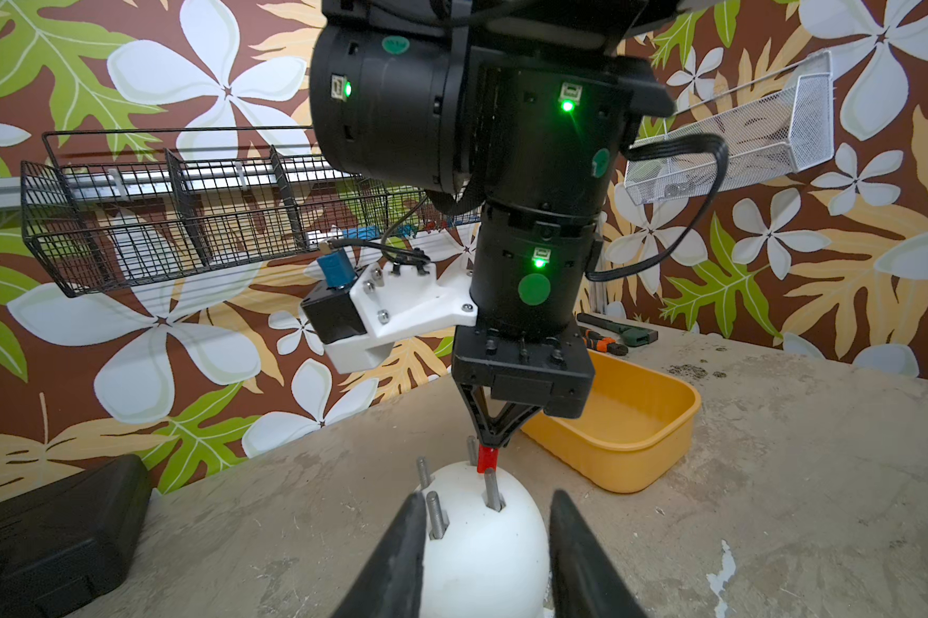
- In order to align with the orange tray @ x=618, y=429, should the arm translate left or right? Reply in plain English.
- To line up with the orange tray @ x=618, y=429, the gripper must shift right.
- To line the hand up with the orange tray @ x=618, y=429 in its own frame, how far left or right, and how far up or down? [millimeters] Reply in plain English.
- Aligning the claw with the orange tray @ x=618, y=429 in the gripper frame takes 168 mm to the right and 251 mm down.
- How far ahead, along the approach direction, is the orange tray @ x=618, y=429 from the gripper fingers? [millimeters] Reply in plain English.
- The fingertips would come level with the orange tray @ x=618, y=429 after a forward move of 286 mm.
